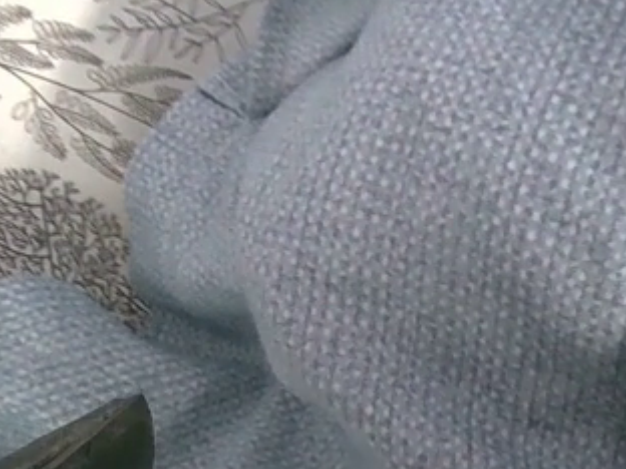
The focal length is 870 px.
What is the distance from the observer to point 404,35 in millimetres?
148

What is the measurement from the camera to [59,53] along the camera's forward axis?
0.772 ft

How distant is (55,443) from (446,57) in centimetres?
8.5

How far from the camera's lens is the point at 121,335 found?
0.226m

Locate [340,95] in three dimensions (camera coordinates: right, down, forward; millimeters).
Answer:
(5, -24, 155)

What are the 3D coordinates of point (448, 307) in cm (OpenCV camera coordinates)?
(2.3, 1.2, 14.1)

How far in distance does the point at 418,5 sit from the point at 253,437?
108 mm

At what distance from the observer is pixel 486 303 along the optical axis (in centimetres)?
13.9

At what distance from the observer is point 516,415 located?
0.140 metres

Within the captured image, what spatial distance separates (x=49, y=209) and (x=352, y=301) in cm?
11.4

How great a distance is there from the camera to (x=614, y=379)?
13.4 cm

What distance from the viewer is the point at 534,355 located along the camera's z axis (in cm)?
13.7

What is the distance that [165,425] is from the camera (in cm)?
21.2

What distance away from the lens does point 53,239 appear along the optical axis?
23.2 centimetres

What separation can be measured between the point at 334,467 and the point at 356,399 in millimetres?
50

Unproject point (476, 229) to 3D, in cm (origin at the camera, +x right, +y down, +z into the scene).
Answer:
(2.7, -0.1, 13.8)

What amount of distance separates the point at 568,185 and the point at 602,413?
1.52 inches
